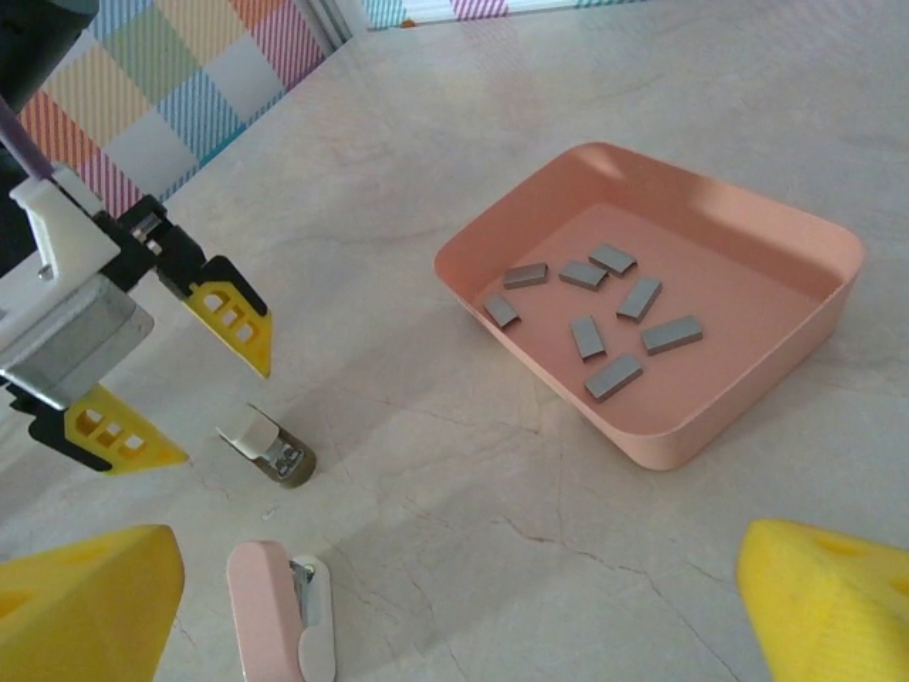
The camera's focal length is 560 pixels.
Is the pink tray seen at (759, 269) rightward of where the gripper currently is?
Yes

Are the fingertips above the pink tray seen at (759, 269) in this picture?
No

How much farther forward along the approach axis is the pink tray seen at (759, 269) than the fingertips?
19.9cm

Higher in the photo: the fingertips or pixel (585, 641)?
The fingertips

